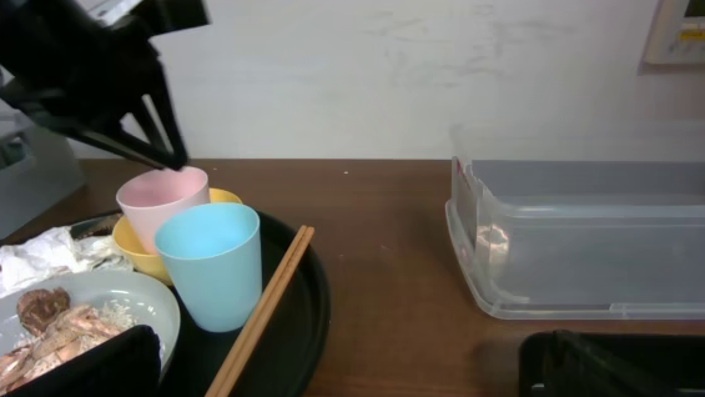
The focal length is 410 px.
### what is distance of the chopstick seen at (248, 337) to the camera
Around 29.7cm

### How far is the chopstick seen at (248, 337) displaced sideways from the gripper fingers?
Left: 7.5cm

### Which side would I find the bowl seen at (149, 265) on relative to my fingers, left or right?
Left

### Advance the TCP 22cm along its approach direction: would it remain short of the black tray seen at (282, 363)? Answer yes or no.
No

### Project the fingertip-to-bowl seen at (149, 265) vector onto the approach axis: how long is it?
Around 22.4cm

